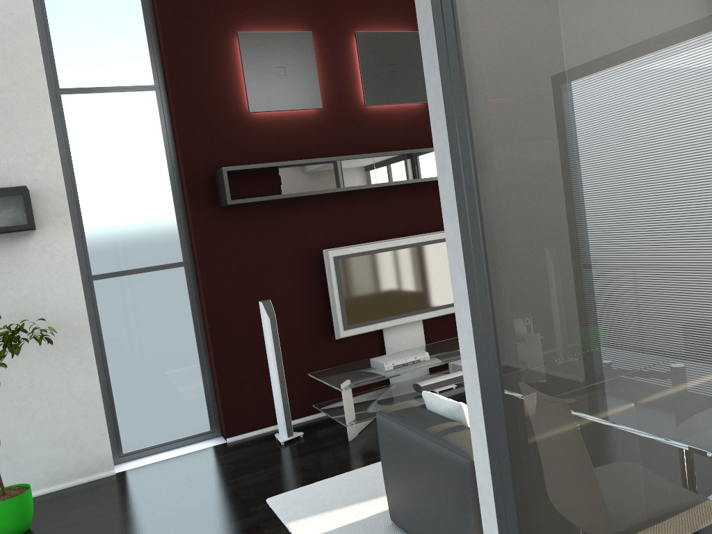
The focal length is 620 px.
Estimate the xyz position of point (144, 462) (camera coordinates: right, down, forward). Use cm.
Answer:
(-173, 160, 505)

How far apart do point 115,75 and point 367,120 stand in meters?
2.21

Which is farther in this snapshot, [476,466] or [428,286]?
[428,286]

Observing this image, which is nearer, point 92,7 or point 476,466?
point 476,466

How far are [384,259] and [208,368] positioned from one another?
1.84 metres

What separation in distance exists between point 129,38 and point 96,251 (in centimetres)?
178

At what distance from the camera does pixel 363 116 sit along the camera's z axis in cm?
576

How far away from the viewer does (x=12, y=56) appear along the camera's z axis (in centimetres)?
456

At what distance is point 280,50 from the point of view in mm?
5360

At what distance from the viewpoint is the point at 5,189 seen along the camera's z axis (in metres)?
4.29

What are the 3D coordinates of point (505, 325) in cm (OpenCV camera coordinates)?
(25, 10, 103)

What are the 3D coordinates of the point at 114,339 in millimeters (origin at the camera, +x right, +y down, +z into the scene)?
(-1989, 598, 5076)

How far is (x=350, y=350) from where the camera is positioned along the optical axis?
18.8 ft

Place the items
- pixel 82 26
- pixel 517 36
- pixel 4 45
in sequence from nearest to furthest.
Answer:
pixel 517 36
pixel 4 45
pixel 82 26

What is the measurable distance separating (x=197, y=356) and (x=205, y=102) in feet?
7.10

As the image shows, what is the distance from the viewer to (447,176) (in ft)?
3.63

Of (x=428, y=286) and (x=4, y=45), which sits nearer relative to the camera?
(x=4, y=45)

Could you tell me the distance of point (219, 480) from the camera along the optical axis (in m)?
4.44

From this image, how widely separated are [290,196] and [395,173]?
1.03 metres

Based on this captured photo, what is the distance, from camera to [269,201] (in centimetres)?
530

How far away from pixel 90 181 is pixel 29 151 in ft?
1.66

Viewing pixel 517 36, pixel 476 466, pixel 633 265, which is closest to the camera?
pixel 633 265

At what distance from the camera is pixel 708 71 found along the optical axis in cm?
65
